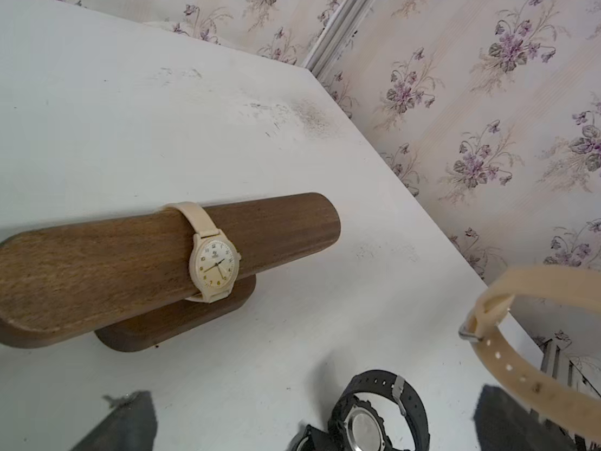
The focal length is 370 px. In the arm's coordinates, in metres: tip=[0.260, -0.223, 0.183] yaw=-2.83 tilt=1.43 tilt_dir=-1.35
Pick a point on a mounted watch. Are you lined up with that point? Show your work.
Mounted watch: at (214, 263)
Where the gripper would land if lowered vertically: below the picture
Error right in the picture ≈ -0.019 m
Error up in the picture ≈ 0.109 m
Picture right, in the arm's axes = (cos(yaw), sin(yaw)) = (cos(-2.83), sin(-2.83)) = (-0.952, -0.307)
Picture up, in the arm's axes = (-sin(yaw), cos(yaw)) = (0.307, -0.952)
Move = error right · picture right + error up · picture up = -0.019 · (-0.952, -0.307) + 0.109 · (0.307, -0.952) = (0.052, -0.098) m
New position = tip + move = (0.260, -0.223) + (0.052, -0.098) = (0.312, -0.321) m
Length of the move = √(0.052² + (-0.098)²) = 0.111 m
Lined up (within 0.02 m)? 0.111 ≥ 0.02, so no
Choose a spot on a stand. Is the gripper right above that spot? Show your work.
Stand: at (87, 268)
Where the gripper would land if lowered vertically: below the picture
Error right in the picture ≈ -0.076 m
Error up in the picture ≈ 0.078 m
Picture right, in the arm's axes = (cos(yaw), sin(yaw)) = (cos(-2.83), sin(-2.83)) = (-0.952, -0.307)
Picture up, in the arm's axes = (-sin(yaw), cos(yaw)) = (0.307, -0.952)
Move = error right · picture right + error up · picture up = -0.076 · (-0.952, -0.307) + 0.078 · (0.307, -0.952) = (0.096, -0.051) m
New position = tip + move = (0.260, -0.223) + (0.096, -0.051) = (0.356, -0.274) m
Length of the move = √(0.096² + (-0.051)²) = 0.109 m
Lined up (within 0.02 m)? 0.109 ≥ 0.02, so no
